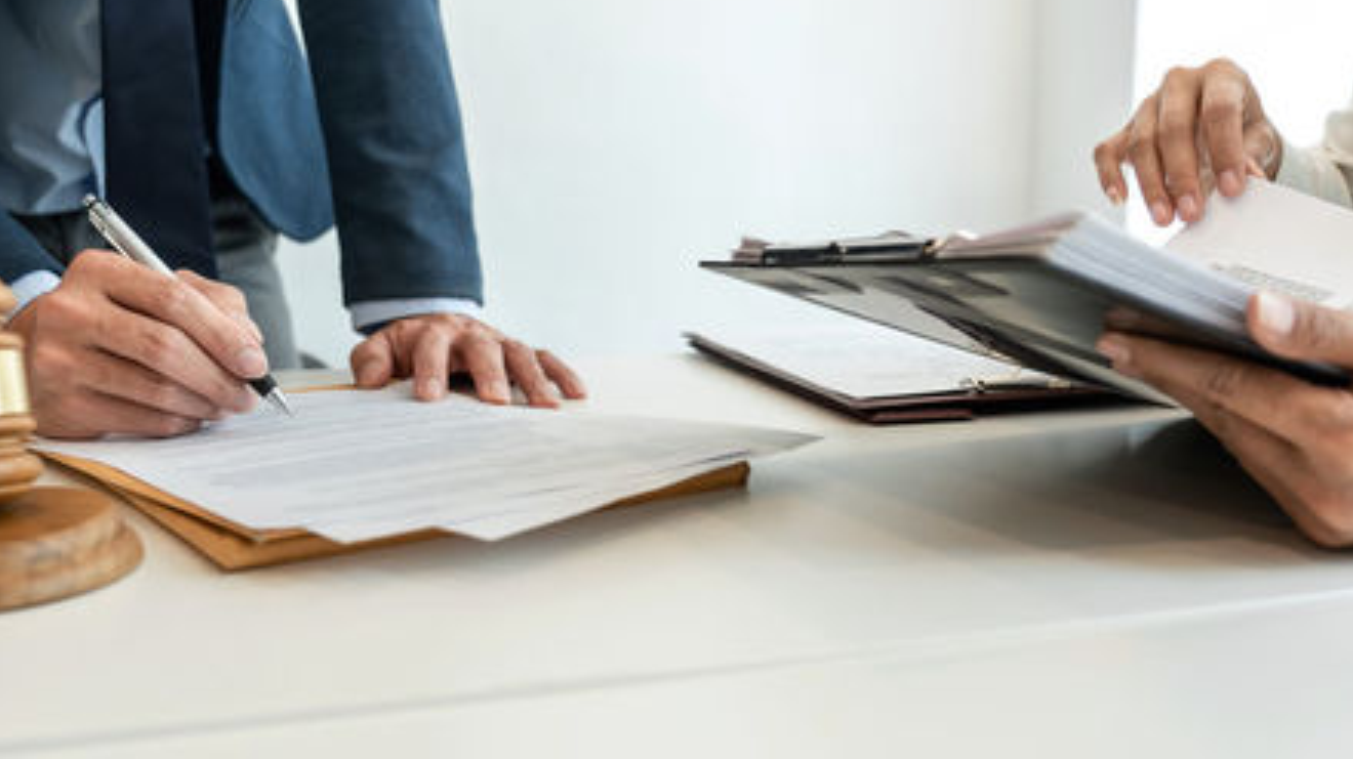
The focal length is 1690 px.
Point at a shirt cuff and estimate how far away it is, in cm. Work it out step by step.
Location: (407, 308)
Edge pixels: (352, 314), (481, 305)
Size in the image = sqrt((481 - 352)^2 + (314 - 305)^2) = 129 px
True size ≈ 7.1 cm
Distance from the camera = focal length * true size / size in the image = 1690 * 7.1 / 129 = 93.0 cm
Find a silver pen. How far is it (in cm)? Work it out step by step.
Location: (161, 268)
Edge pixels: (84, 198), (293, 413)
Size in the image = sqrt((293 - 84)^2 + (413 - 198)^2) = 300 px
True size ≈ 12.6 cm
Distance from the camera = focal length * true size / size in the image = 1690 * 12.6 / 300 = 71.0 cm
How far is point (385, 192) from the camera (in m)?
0.947
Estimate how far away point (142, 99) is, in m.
0.979
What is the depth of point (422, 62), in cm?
99.3
